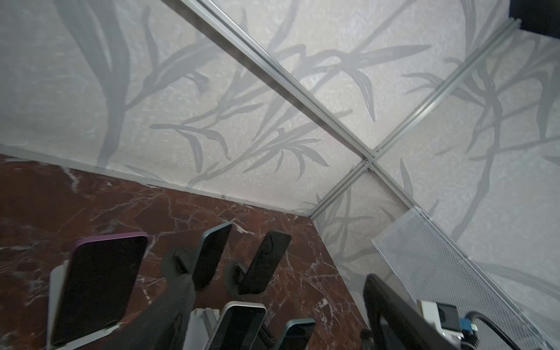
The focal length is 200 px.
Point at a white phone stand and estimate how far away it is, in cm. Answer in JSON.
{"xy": [57, 272], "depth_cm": 28.4}
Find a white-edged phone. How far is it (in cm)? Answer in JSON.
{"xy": [242, 316], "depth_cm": 28.1}
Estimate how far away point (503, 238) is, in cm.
54.8
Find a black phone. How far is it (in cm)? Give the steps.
Position in the image: (277, 239)
Edge pixels: (248, 293), (281, 232)
Span in pixels = sqrt((281 - 248)**2 + (293 - 232)**2) = 69 px
True span ~ 14.7 cm
Distance = focal length * true span / span in pixels = 200 * 14.7 / 69 = 42.6 cm
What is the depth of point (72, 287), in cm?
21.7
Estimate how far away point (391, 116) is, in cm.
74.1
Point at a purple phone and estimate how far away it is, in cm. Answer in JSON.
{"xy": [106, 259], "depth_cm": 22.9}
